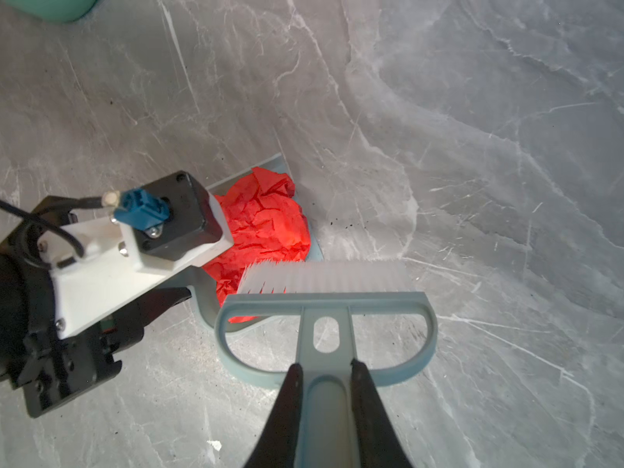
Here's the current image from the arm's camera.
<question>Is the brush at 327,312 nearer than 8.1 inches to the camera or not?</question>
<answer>yes</answer>
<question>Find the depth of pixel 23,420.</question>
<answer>27.3 centimeters</answer>
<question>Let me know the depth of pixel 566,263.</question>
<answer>20.8 centimeters</answer>
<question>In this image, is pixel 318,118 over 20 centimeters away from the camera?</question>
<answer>yes</answer>
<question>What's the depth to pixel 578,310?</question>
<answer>20.3 centimeters</answer>
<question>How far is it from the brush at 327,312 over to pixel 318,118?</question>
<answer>19.6 centimeters</answer>
